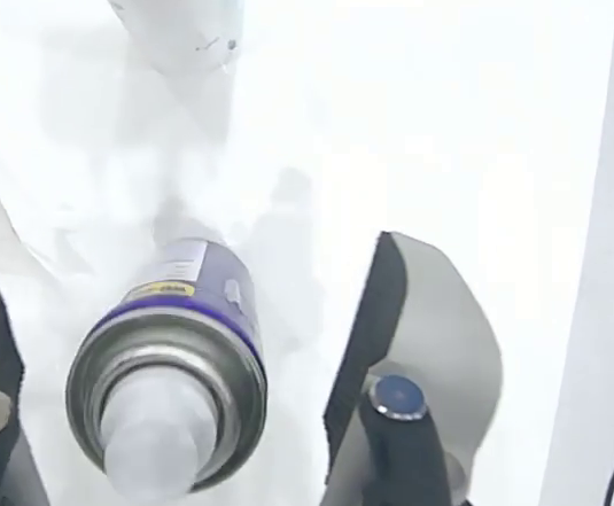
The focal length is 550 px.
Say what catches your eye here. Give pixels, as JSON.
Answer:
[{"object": "small spray can", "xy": [176, 375]}]

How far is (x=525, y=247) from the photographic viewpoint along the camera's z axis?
0.708 ft

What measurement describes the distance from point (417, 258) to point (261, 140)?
0.106 metres

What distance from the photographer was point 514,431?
221 millimetres

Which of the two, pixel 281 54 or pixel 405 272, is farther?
pixel 281 54

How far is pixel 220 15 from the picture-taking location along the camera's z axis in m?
0.133

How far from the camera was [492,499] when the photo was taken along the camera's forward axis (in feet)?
0.729

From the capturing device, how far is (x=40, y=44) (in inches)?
7.33

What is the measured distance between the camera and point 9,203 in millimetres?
194

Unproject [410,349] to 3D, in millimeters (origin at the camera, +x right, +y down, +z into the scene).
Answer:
(16, 16, 94)

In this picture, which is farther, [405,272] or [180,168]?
[180,168]

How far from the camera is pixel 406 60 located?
20.2 cm

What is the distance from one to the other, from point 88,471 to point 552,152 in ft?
0.693

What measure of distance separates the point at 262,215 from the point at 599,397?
818mm

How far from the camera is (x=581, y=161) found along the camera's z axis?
0.214 meters

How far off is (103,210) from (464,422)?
15.2cm

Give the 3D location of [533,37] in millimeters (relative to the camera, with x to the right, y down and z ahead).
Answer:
(78, -73, 205)
